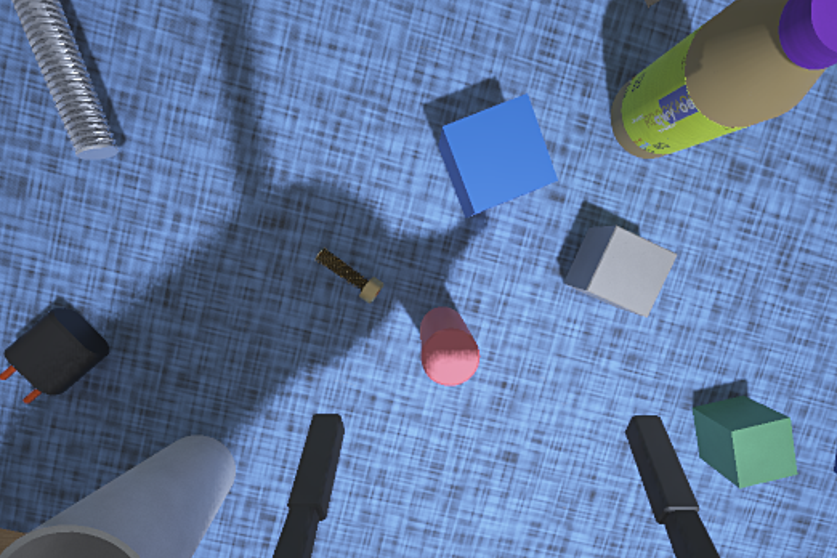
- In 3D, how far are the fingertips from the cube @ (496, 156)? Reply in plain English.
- Straight-line range from the fingertips to the cube @ (496, 156): 14 centimeters.
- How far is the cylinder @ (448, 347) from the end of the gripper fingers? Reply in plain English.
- The Euclidean distance from the gripper fingertips to the cylinder @ (448, 347) is 8 centimeters.
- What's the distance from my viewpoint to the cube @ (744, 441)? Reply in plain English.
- The range from the camera to the cube @ (744, 441) is 26 centimeters.
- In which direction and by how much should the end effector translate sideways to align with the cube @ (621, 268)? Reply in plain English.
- To line the gripper up with the cube @ (621, 268), it needs to move 9 centimeters right.
